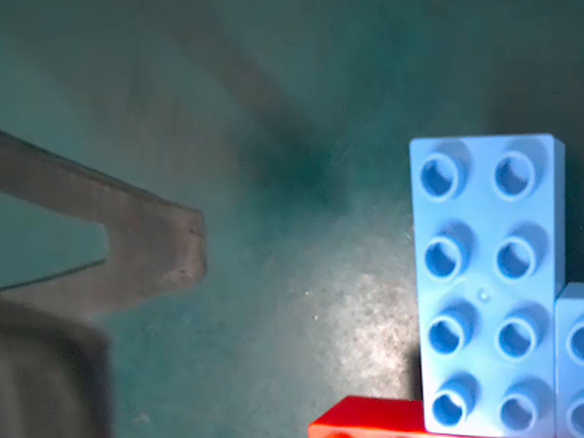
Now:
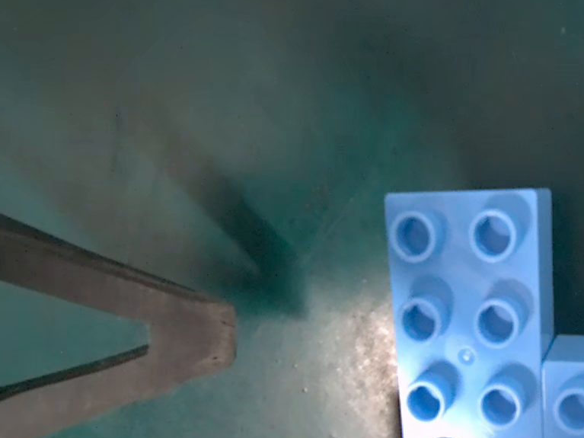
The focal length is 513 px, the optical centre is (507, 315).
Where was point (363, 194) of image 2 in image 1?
[377, 121]
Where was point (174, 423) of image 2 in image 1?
[187, 352]
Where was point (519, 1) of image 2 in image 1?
out of view
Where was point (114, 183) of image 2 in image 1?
[134, 113]
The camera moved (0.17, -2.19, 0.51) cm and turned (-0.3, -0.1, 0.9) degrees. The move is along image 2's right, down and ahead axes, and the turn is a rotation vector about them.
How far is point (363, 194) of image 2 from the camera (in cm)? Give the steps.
Match in image 1: (377, 121)
Lens distortion: small, but non-square pixels can throw off triangulation
Depth by eye ≈ 15.0 cm
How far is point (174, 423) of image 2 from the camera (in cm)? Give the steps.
Match in image 1: (187, 352)
Lens distortion: small, but non-square pixels can throw off triangulation
Depth by eye ≈ 18.0 cm
